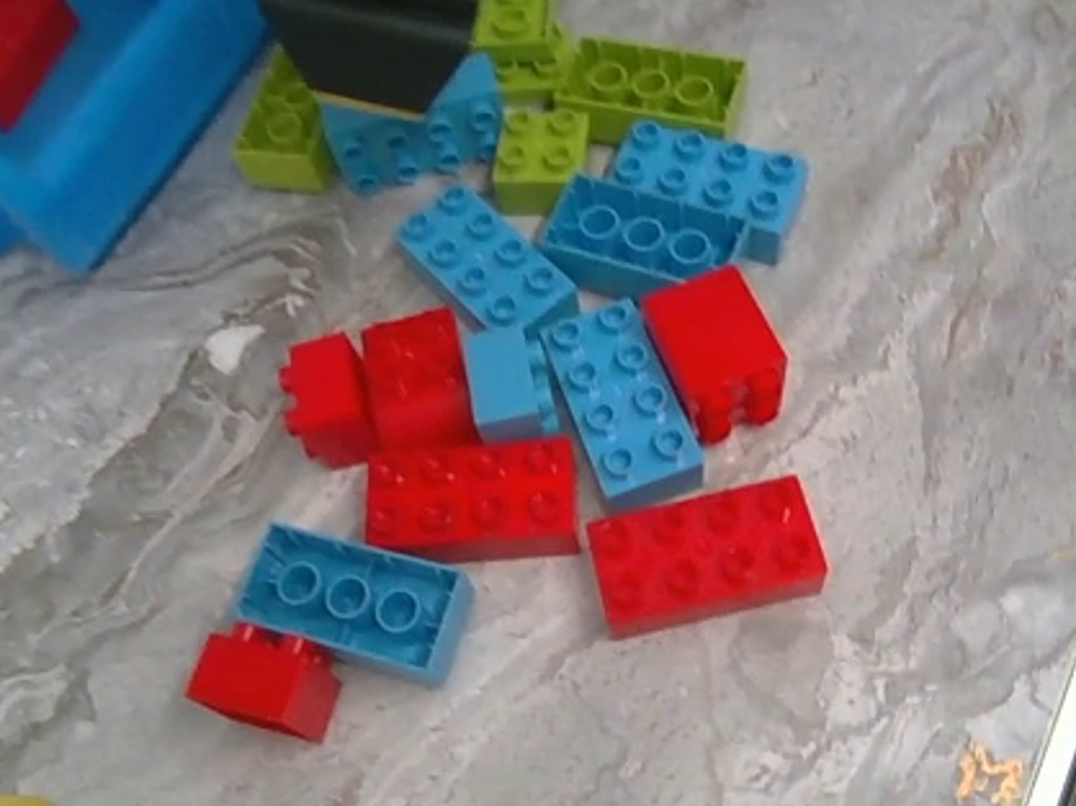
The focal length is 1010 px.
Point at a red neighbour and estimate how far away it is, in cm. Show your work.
Pixel: (740, 549)
Edge pixels: (599, 581), (815, 531)
Span in the image = sqrt((815 - 599)^2 + (581 - 531)^2) = 222 px
Real span: about 6.3 cm
Depth = focal length * real span / span in the image = 1010 * 6.3 / 222 = 28.7 cm
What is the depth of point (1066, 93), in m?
0.362
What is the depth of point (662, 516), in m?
0.292
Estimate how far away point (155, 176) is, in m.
0.375
